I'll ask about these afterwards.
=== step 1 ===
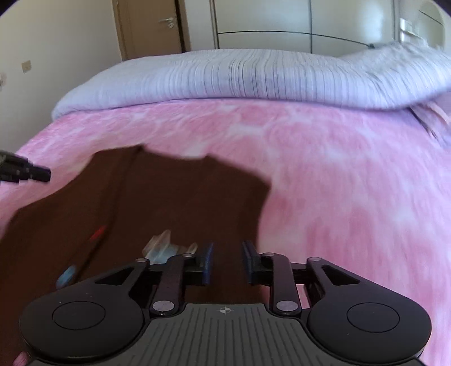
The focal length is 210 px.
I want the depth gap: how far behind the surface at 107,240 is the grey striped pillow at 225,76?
Taking the surface at 107,240 as the reference, the grey striped pillow at 225,76 is farther away by 252 millimeters.
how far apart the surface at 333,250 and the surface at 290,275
The actual distance between the surface at 333,250 and the surface at 290,275 is close to 107 millimeters.
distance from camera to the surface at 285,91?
Measured from the camera, the surface at 285,91 is 410 millimeters away.
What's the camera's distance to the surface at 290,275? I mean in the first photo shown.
The camera depth at the surface at 290,275 is 76 millimeters.
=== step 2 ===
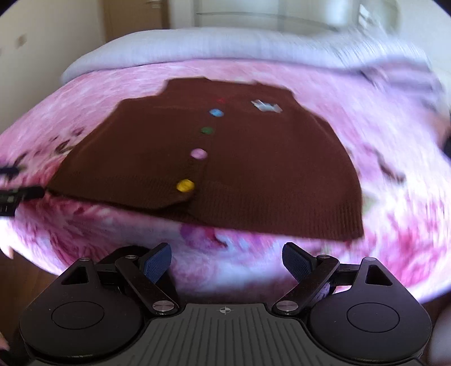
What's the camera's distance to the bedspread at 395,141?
From the lens, the bedspread at 395,141 is about 342 millimeters away.
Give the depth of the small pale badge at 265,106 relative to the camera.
The small pale badge at 265,106 appears at a camera distance of 378 millimeters.
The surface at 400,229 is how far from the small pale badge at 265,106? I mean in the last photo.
The segment joining the small pale badge at 265,106 and the surface at 400,229 has a length of 323 millimeters.
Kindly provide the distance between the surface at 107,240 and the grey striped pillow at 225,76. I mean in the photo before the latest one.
The real-world distance between the surface at 107,240 and the grey striped pillow at 225,76 is approximately 434 millimeters.
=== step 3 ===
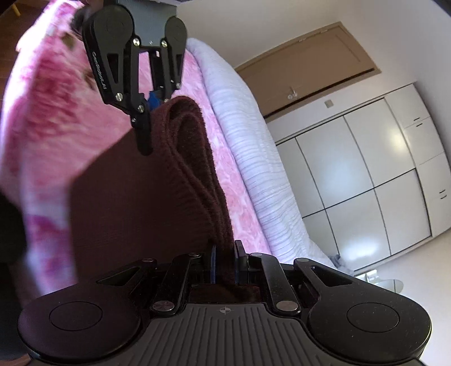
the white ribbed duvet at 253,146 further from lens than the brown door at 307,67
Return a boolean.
false
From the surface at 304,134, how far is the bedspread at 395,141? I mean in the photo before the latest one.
The vector from the surface at 304,134 to the bedspread at 395,141 has a length of 257 millimeters.
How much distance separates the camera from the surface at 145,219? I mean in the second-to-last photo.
The camera sees the surface at 145,219 at a depth of 221 millimeters.
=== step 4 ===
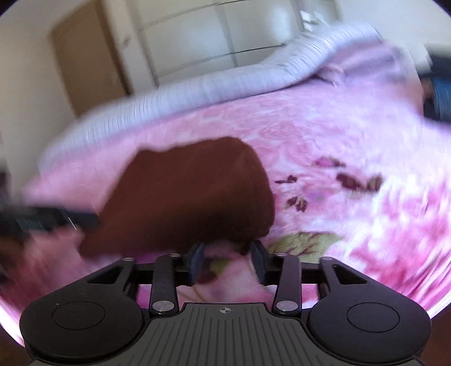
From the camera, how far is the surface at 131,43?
From where the picture was taken, the surface at 131,43 is about 1580 millimeters away.
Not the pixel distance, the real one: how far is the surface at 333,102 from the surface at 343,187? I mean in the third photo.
The estimated distance from the surface at 343,187 to the surface at 333,102 is 928 millimeters.
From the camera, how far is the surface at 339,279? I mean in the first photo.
The camera depth at the surface at 339,279 is 71 millimeters.
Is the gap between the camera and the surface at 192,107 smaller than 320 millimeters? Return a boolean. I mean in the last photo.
false
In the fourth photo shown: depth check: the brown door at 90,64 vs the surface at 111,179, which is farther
For the brown door at 90,64 versus the surface at 111,179, the deeper object is the brown door at 90,64.
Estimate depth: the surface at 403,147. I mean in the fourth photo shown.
The image puts the surface at 403,147 at a depth of 275 millimeters.
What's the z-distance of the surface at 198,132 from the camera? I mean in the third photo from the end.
The camera is separated from the surface at 198,132 by 305 millimeters.
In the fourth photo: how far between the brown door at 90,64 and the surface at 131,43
The brown door at 90,64 and the surface at 131,43 are 547 millimeters apart.
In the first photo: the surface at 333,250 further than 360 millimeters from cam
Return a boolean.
false
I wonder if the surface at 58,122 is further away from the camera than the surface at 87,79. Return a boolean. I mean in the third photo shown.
false
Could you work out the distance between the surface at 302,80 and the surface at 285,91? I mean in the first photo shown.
The distance from the surface at 302,80 to the surface at 285,91 is 48 millimeters.
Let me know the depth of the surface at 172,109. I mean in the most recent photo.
The distance from the camera to the surface at 172,109 is 726 millimeters.
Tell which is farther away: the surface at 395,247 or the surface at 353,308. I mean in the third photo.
Comparing the surface at 395,247 with the surface at 353,308, the object at greater depth is the surface at 395,247.
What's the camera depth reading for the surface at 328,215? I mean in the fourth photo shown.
The surface at 328,215 is at a depth of 207 millimeters.
